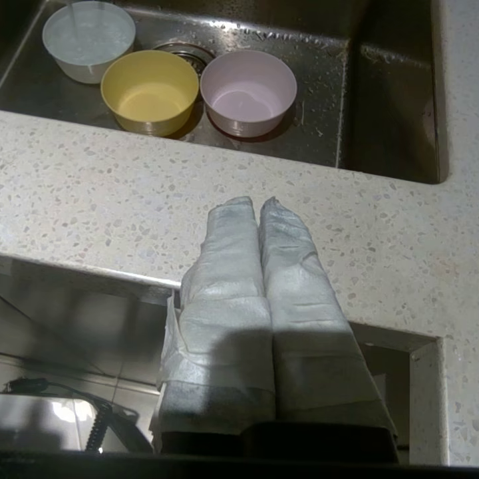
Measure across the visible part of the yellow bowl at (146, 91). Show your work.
Physical span ≈ 10.9 cm
Endpoints: (101, 84), (195, 99)
Apparent span = √((195 - 101)² + (99 - 84)²) = 95 px
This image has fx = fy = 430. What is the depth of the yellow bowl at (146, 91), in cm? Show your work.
Distance from the camera = focal length × physical span / apparent span = 430 × 10.9 / 95 = 49.3 cm
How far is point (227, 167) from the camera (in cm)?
23.9
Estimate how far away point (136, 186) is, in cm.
23.0
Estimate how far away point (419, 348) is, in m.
0.218
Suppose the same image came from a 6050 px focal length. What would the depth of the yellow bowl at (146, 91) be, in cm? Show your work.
Distance from the camera = focal length × physical span / apparent span = 6050 × 10.9 / 95 = 694.2 cm
